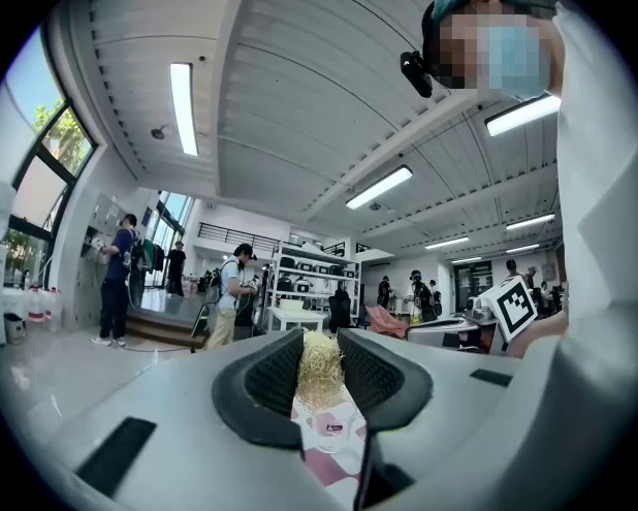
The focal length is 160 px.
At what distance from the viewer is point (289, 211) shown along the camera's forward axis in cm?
346.9

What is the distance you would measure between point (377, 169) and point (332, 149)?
755 millimetres

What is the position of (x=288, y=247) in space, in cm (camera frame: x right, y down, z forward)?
(-55.9, -15.1, 282.5)

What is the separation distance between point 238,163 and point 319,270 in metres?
2.446

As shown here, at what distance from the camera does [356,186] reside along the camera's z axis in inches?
100.23

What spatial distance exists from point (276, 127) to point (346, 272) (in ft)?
9.915

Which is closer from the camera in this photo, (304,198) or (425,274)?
(304,198)

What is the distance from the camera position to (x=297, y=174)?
2.389 meters

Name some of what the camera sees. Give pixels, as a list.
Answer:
- cup [331, 432]
- scrubber [321, 366]

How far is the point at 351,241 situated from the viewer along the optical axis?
4.275 m

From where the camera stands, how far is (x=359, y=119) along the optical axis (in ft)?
4.456

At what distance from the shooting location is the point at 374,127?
4.690ft

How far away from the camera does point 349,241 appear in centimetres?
426.5

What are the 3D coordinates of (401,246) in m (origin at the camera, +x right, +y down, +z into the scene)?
(2.831, -0.317, 5.012)

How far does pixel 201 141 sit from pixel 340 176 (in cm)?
217.2

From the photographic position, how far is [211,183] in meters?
2.593

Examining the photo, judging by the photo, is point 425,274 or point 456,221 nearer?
point 456,221

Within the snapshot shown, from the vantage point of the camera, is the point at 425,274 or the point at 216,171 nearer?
the point at 216,171
